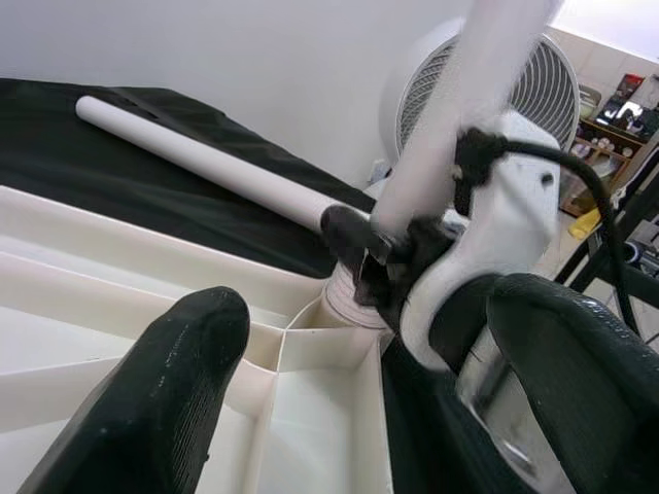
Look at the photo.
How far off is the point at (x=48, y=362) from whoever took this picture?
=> About 18.5 cm.
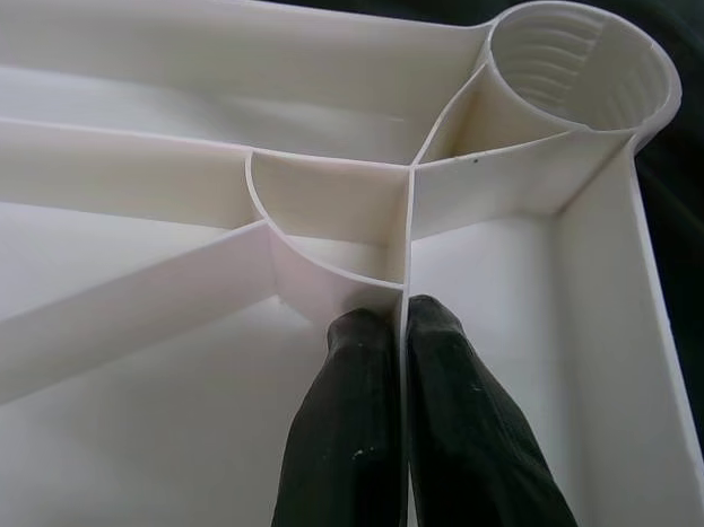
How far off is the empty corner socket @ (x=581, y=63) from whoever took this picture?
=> About 13.3 cm.
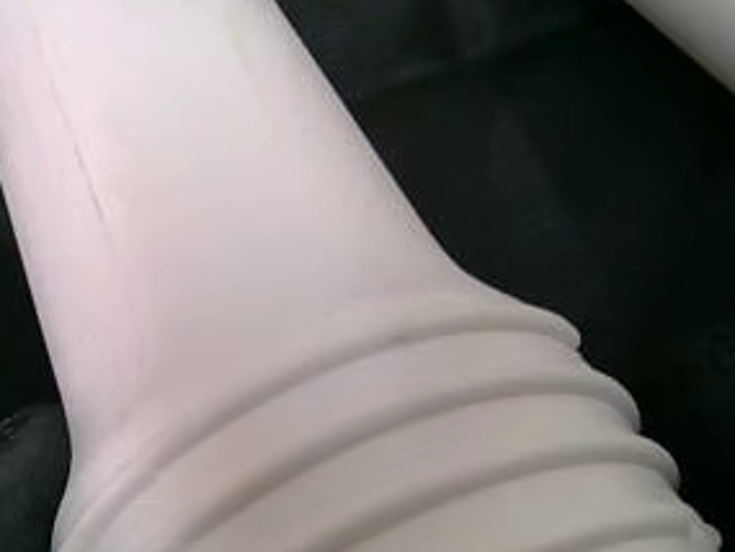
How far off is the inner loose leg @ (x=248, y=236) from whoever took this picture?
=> About 7.6 cm.
